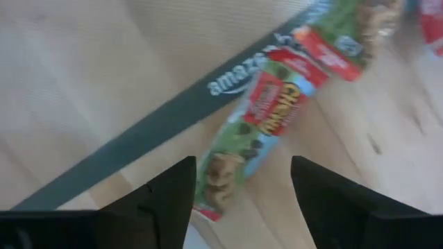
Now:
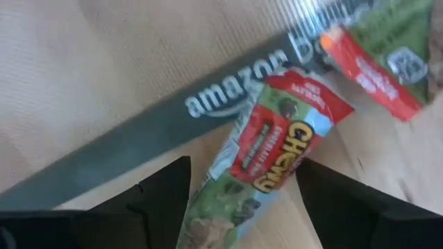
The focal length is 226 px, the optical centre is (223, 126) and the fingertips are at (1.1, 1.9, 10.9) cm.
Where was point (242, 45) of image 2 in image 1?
[245, 43]
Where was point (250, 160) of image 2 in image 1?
[257, 109]
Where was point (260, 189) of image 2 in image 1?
[264, 132]
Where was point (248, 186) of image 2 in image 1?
[255, 129]
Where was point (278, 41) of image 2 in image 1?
[267, 39]
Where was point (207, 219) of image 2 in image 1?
[224, 154]
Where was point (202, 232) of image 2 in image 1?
[223, 165]
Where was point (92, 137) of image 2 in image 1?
[141, 117]
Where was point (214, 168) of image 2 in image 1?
[231, 118]
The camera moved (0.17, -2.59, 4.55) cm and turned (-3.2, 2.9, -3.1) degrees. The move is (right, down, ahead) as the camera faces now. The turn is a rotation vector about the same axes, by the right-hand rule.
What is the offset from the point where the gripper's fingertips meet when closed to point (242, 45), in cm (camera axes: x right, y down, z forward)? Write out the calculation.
In image 1: (245, 43)
Lens distortion: small
Corrected for the turn = (245, 43) rotated by (3.2, -2.9, 3.1) degrees = (239, 30)
Disparity in y = 30 − 45 = -15 px
Pixels from centre = 30 − 126 = -96 px
Depth = (focal length × move down − pixels from centre × move ahead) / disparity = (226 × (-2.59) − (-96) × 4.55) / (-15) = (-585.34 − (-436.8)) / (-15) = -148.54 / (-15) = 9.9 cm
Right of the camera = (x − centre x) × depth / focal length = (242 − 223) × 9.9 / 226 = 0.8 cm
Down from the camera = (y − centre y) × depth / focal length = (45 − 126) × 9.9 / 226 = -3.5 cm
From the fingertips = (right, down, depth) − fingertips = (0.8, -3.5, 9.9) − (1.1, 1.9, 10.9) = (-0.3, -5.4, -1.0) cm
Between the fingers? no
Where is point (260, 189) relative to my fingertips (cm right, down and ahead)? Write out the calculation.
In image 1: (264, 132)
Lens distortion: small
Corrected for the turn = (264, 132) rotated by (3.2, -2.9, 3.1) degrees = (252, 121)
Disparity in y = 121 − 189 = -68 px
Pixels from centre = 121 − 126 = -5 px
Depth = (focal length × move down − pixels from centre × move ahead) / disparity = (226 × (-2.59) − (-5) × 4.55) / (-68) = (-585.34 − (-22.75)) / (-68) = -562.59 / (-68) = 8.3 cm
Right of the camera = (x − centre x) × depth / focal length = (260 − 223) × 8.3 / 226 = 1.4 cm
Down from the camera = (y − centre y) × depth / focal length = (189 − 126) × 8.3 / 226 = 2.3 cm
From the fingertips = (right, down, depth) − fingertips = (1.4, 2.3, 8.3) − (1.1, 1.9, 10.9) = (0.3, 0.4, -2.6) cm
Between the fingers? maybe
